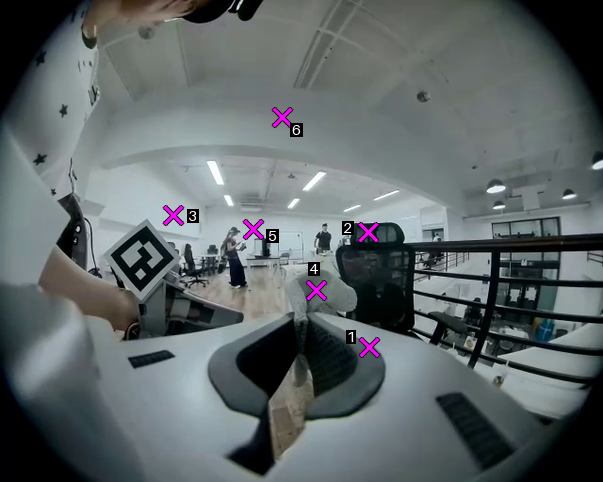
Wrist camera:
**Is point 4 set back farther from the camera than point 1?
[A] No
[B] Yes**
[B] Yes

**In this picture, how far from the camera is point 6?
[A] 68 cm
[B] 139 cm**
[B] 139 cm

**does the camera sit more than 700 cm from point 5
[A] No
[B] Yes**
[A] No

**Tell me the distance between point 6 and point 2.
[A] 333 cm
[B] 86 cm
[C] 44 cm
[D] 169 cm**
[D] 169 cm

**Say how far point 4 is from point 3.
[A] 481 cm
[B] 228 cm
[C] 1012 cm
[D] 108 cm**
[A] 481 cm

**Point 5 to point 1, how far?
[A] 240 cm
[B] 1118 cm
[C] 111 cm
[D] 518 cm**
[D] 518 cm

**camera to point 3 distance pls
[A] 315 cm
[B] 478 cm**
[A] 315 cm

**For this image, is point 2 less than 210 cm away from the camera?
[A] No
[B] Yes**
[B] Yes

